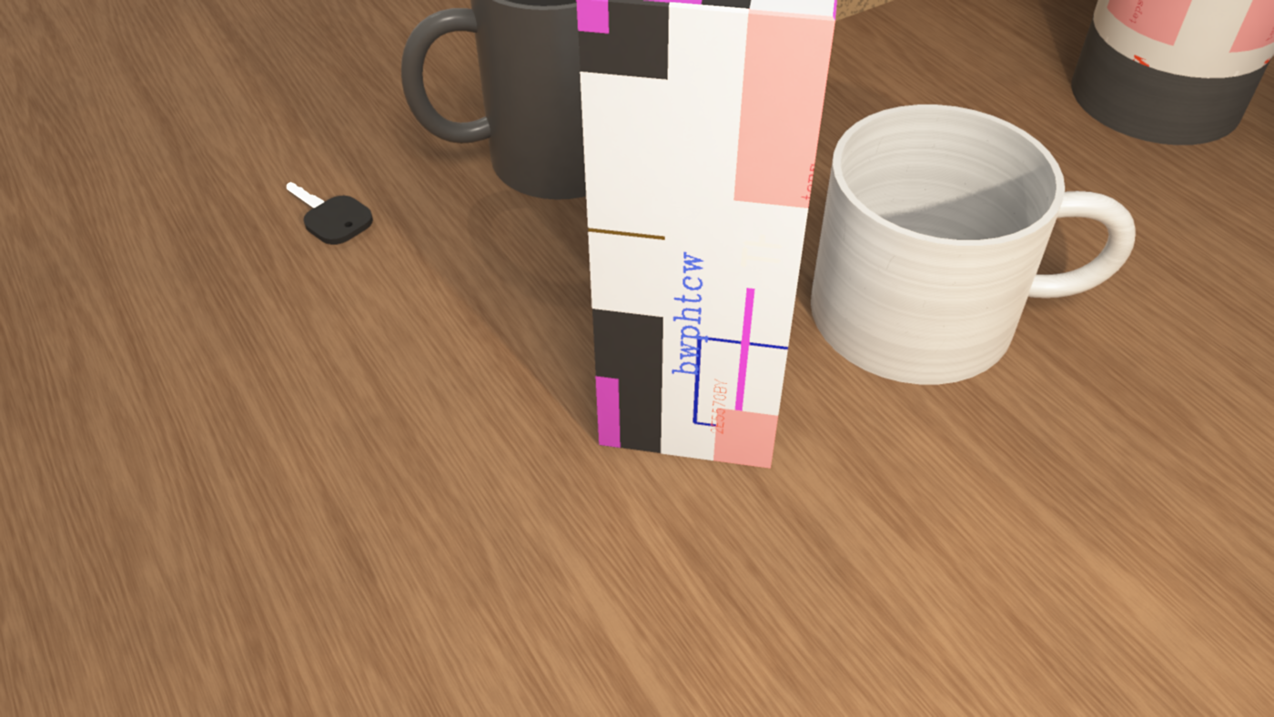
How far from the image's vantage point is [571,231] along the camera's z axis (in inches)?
20.12

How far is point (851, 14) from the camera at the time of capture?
0.641 meters

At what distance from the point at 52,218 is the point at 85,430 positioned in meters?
0.145

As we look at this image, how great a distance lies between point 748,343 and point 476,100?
0.285 m

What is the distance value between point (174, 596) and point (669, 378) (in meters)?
0.191

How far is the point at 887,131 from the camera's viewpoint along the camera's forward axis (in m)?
0.451

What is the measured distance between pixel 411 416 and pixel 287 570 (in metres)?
0.080

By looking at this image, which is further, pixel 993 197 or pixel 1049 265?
pixel 1049 265

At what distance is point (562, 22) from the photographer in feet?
1.500

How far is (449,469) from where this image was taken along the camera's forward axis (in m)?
0.417

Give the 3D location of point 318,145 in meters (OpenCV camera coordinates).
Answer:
(-0.165, -0.111, 0.558)

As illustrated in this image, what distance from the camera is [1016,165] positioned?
0.442 metres

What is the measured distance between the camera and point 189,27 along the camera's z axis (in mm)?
636

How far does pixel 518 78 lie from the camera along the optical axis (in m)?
0.480

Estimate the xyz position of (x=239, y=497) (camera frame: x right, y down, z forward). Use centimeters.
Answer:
(-15.1, 5.3, 40.9)

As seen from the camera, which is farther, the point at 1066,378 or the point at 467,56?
the point at 467,56

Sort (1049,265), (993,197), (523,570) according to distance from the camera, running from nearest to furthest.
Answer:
(523,570) < (993,197) < (1049,265)
